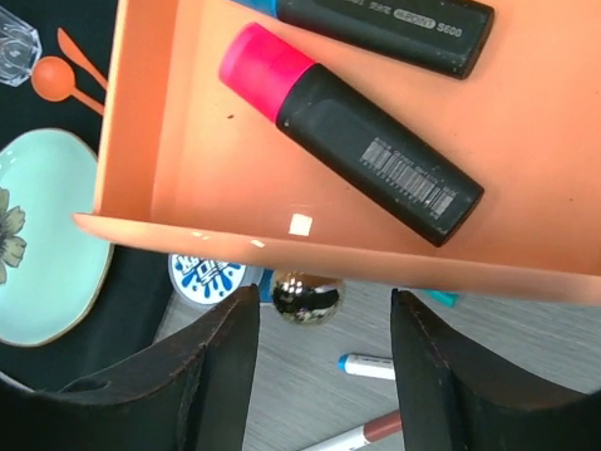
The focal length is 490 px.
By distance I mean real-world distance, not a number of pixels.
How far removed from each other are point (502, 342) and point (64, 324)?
35.7 cm

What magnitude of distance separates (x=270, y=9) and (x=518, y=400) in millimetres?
162

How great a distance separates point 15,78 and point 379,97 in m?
0.480

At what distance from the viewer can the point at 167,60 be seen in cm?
21.2

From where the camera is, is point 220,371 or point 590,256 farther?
point 590,256

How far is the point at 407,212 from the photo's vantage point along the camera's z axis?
0.156 meters

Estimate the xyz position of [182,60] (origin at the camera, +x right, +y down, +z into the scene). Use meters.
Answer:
(-0.049, -0.069, 0.211)

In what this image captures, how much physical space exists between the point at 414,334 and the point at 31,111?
20.39 inches

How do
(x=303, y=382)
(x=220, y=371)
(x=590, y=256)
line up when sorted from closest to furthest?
(x=220, y=371) → (x=590, y=256) → (x=303, y=382)

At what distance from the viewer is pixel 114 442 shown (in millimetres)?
54

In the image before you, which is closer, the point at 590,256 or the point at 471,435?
the point at 471,435

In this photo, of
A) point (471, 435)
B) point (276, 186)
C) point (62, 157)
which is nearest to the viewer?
point (471, 435)

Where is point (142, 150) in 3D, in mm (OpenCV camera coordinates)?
(-64, -31, 206)

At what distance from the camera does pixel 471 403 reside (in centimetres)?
6.4

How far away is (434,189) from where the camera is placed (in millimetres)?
152

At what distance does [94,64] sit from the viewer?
482 mm

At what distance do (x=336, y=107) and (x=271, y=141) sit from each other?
36 millimetres

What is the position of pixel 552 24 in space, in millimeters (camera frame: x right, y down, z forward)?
(80, -64, 152)

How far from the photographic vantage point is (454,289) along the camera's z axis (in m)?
0.112

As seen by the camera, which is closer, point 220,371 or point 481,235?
point 220,371

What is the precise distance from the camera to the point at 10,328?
46.0 cm

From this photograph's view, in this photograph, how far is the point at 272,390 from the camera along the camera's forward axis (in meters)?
0.368

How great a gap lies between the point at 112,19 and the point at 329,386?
39.1cm
